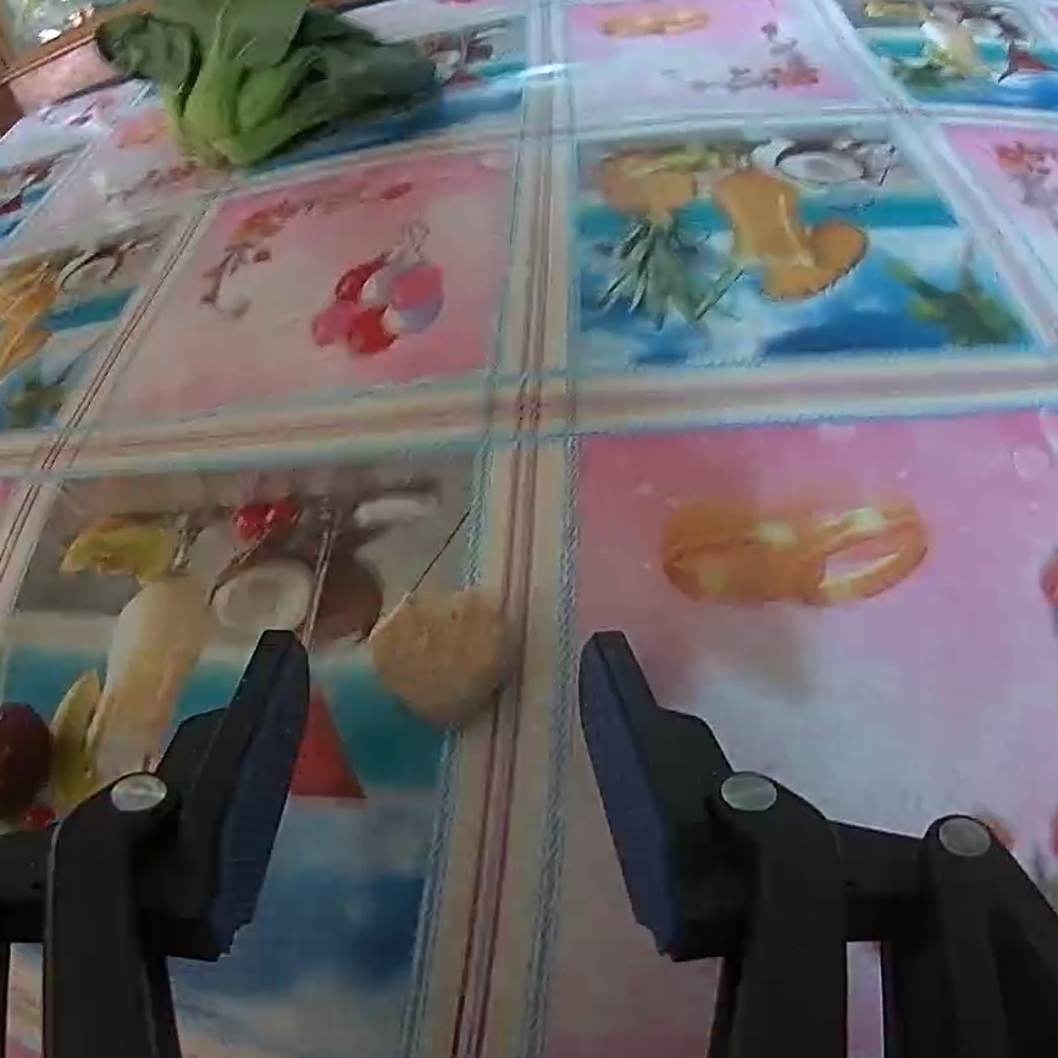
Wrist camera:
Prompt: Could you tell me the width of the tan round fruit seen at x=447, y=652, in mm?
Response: Somewhere near 23 millimeters.

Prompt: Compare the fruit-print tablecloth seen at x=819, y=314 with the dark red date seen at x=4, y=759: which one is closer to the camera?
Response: That would be the dark red date.

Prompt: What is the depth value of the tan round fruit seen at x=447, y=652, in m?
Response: The camera is 0.126 meters from the tan round fruit seen at x=447, y=652.

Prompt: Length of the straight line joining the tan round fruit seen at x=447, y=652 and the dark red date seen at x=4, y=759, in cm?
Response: Close to 10.1 centimeters.

